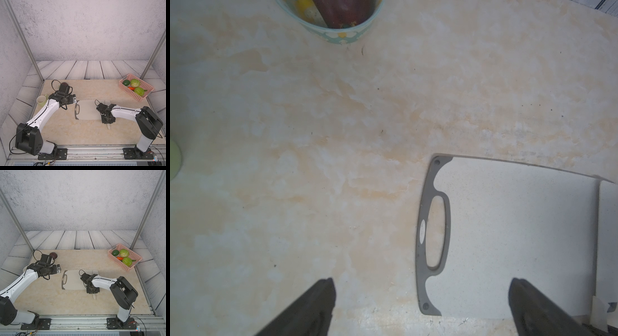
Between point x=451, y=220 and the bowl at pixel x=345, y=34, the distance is 0.244 meters.
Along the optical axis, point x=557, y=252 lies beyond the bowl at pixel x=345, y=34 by 0.038 meters.
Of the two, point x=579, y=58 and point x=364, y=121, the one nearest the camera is point x=364, y=121.
